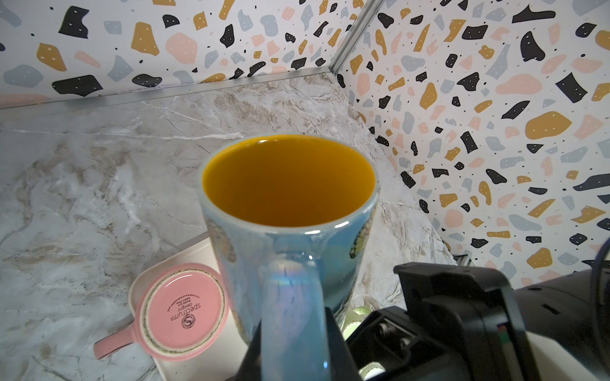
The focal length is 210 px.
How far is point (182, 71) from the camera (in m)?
0.442
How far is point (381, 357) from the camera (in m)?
0.113
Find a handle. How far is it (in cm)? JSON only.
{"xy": [295, 357], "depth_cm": 6.1}
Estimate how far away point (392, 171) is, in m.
0.666
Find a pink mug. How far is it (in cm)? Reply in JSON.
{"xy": [176, 326], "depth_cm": 21.1}
